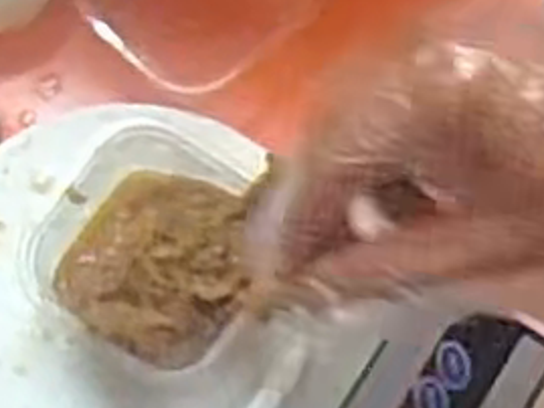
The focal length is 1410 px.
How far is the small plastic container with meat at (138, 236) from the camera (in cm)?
48.6
